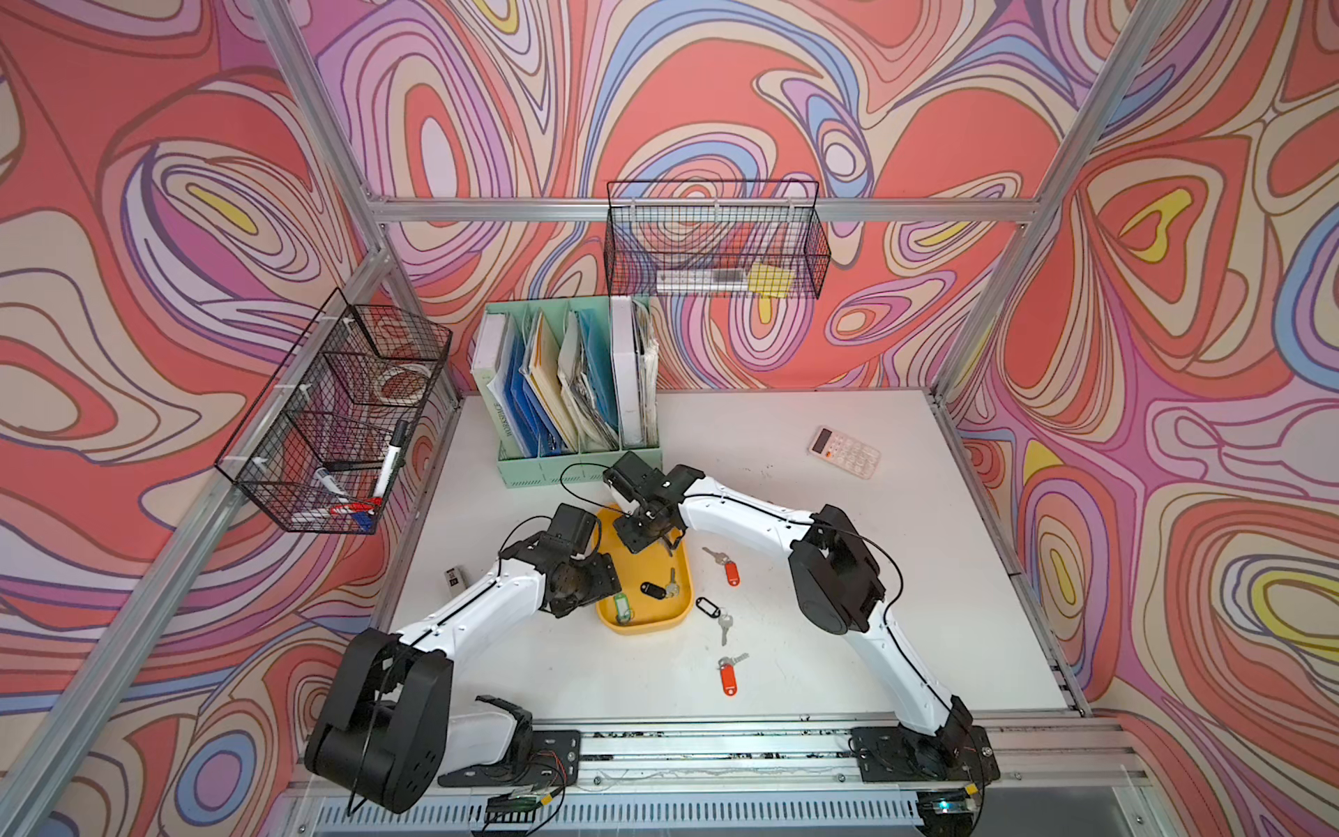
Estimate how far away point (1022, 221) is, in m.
0.924
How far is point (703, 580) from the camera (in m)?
0.942
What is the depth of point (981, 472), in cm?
111.4
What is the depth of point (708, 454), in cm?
110.0
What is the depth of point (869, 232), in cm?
97.4
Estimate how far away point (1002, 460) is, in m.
1.044
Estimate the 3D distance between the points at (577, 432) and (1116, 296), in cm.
92.5
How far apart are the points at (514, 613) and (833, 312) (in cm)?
89.1
